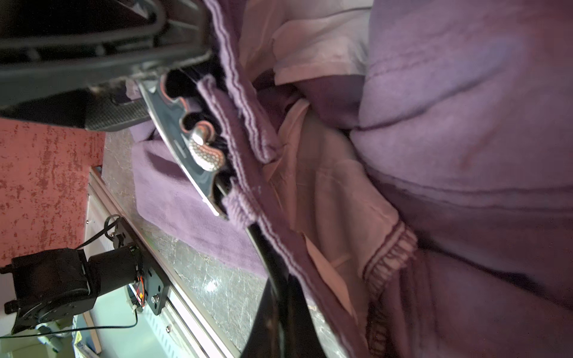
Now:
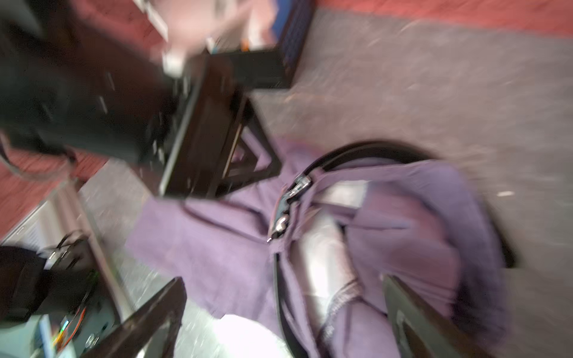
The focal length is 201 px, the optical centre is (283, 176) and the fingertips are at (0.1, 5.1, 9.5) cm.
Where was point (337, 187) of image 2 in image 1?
[316, 43]
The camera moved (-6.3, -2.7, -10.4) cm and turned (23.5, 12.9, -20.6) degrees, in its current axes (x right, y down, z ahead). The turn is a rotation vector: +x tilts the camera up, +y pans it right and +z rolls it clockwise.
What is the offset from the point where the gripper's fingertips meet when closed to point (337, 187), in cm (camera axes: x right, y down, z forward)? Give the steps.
Same point in image 1: (316, 43)
Lens distortion: small
Without the rotation = (316, 43) rotated by (-23.5, -12.9, 20.6) degrees = (293, 150)
Disparity in x = 293 - 337 = -44 px
Pixels from centre = 293 - 283 = 10 px
Depth = (focal length * move right - pixels from centre * move ahead) / disparity = (201 * (-6.3) - 10 * (-10.4)) / (-44) = (-1266.3 - (-104)) / (-44) = -1162.3 / (-44) = 26.4 cm
Right of the camera ≈ 7.0 cm
Down from the camera ≈ 1.3 cm
Offset = (right, down, depth) - fingertips = (7.0, 1.3, 26.4) - (0.1, 5.1, 9.5) = (6.9, -3.8, 16.9) cm
Between the fingers? no
